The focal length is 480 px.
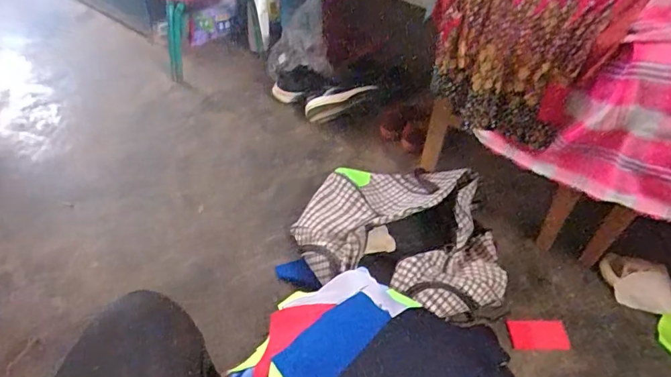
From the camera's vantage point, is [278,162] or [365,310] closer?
[365,310]

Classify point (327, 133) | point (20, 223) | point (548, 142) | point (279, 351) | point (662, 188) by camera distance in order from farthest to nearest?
point (327, 133), point (20, 223), point (548, 142), point (662, 188), point (279, 351)

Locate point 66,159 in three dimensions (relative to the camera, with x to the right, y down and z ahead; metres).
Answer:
(-0.712, -0.077, 1.272)

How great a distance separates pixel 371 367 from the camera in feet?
1.828

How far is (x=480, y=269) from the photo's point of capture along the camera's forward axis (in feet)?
3.409

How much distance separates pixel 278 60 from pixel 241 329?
0.802m

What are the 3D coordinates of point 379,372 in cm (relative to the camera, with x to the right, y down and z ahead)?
(5.1, 21.3, 55.5)

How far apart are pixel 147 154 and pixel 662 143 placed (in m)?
1.160

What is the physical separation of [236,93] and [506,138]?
0.809m

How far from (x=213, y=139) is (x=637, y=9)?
99.9cm

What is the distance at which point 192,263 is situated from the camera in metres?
1.092

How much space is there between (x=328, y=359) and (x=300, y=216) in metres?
0.574

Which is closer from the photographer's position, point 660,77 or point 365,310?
point 365,310

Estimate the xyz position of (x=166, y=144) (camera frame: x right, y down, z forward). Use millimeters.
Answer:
(-465, -121, 1318)

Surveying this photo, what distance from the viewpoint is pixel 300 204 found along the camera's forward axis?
1172 mm

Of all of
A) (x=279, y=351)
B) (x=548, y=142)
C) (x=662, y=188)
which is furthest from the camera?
(x=548, y=142)

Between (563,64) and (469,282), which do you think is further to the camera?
(469,282)

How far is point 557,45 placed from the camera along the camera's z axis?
879 mm

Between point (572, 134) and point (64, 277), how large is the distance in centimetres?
108.3

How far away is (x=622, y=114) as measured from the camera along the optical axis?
0.825 meters

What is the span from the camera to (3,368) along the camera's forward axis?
0.891 meters

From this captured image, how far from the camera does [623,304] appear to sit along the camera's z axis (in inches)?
42.26

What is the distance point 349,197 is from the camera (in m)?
1.150
